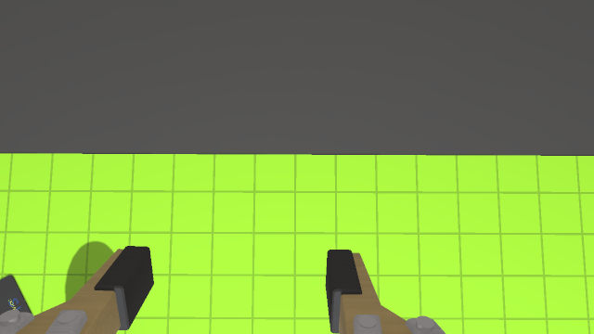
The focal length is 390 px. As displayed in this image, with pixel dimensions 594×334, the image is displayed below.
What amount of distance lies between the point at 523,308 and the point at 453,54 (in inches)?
7.29

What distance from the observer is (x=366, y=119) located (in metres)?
0.282

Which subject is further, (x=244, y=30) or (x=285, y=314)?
(x=244, y=30)

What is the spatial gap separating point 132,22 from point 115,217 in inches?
5.61

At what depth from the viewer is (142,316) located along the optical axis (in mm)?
266

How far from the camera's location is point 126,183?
0.275 m

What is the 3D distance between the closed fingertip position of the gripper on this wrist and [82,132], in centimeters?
20.2

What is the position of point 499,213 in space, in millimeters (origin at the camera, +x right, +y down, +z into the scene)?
(142, 33, 274)

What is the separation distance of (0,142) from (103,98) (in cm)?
7.8

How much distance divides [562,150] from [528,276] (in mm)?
93

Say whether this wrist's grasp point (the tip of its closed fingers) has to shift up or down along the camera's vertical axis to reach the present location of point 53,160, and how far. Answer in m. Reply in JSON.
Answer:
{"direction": "up", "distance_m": 0.041}

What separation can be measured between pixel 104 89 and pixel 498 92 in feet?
0.938

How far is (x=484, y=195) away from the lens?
10.86 inches

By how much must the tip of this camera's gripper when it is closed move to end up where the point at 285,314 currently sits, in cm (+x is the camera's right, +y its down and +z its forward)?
(1.3, 6.5, 12.6)

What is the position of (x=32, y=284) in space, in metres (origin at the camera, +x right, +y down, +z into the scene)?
(-0.181, 0.080, 0.268)

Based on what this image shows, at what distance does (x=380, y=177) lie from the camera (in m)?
0.277

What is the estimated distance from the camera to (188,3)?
290 millimetres

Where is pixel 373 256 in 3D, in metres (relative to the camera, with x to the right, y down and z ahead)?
(0.053, 0.062, 0.271)

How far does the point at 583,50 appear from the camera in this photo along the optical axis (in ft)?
0.944

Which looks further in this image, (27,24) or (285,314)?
(27,24)

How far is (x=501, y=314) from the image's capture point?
0.267m

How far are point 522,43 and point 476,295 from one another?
0.186m

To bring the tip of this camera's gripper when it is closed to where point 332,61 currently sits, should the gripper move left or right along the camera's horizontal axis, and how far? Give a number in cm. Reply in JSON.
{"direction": "right", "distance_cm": 4.7}

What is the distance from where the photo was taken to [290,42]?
0.943ft
